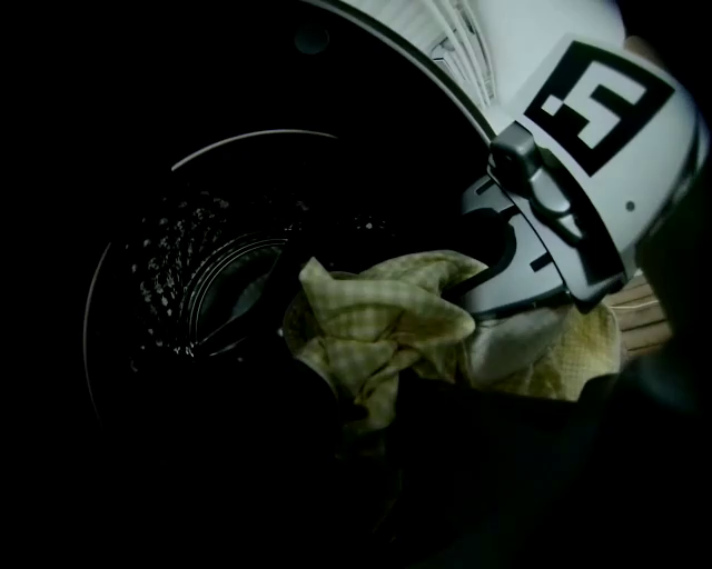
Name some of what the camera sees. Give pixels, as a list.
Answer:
- drum (211, 278)

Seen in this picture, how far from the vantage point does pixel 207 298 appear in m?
0.30

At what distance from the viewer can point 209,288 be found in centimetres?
30.5
